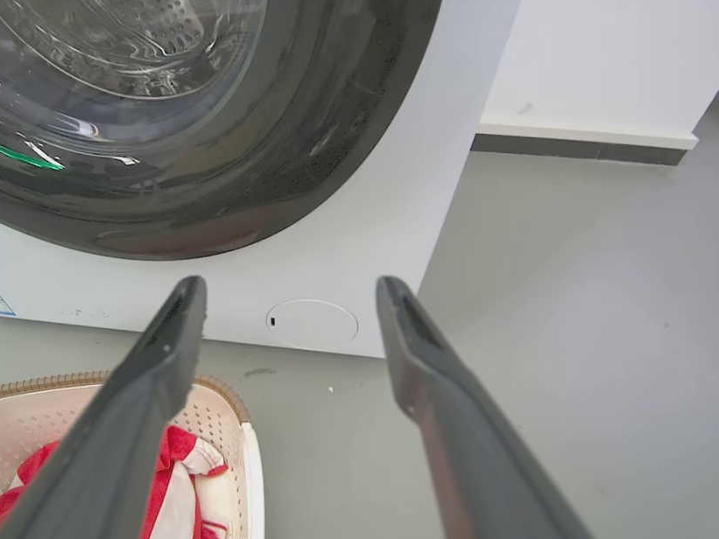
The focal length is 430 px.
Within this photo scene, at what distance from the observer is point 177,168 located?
1.132 feet

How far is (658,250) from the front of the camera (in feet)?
2.837

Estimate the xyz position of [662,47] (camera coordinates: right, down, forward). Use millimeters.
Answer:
(563, -417, 883)

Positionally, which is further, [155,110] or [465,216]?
[465,216]

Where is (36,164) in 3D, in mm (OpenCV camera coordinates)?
(-291, -95, 340)

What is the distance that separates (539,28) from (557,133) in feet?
0.782

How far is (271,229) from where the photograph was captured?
0.365 metres

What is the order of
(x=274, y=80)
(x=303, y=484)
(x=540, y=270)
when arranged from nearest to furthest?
(x=274, y=80), (x=303, y=484), (x=540, y=270)

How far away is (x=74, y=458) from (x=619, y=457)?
2.190 ft

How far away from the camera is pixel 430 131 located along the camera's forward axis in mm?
350

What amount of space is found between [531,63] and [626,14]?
0.546ft

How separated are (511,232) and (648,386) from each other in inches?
13.05

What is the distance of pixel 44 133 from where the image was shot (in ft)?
1.104

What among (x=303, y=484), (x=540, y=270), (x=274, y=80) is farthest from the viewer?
(x=540, y=270)

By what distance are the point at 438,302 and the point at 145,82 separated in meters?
0.531

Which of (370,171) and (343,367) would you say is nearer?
(370,171)

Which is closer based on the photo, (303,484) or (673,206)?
(303,484)

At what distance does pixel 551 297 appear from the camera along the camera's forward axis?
2.496 feet

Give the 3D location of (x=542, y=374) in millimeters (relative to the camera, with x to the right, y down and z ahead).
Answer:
(251, 147, 653)

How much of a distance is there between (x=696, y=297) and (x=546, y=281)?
240 mm

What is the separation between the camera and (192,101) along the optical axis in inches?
13.19

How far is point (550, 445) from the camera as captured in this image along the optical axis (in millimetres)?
581

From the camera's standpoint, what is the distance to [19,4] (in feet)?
0.997
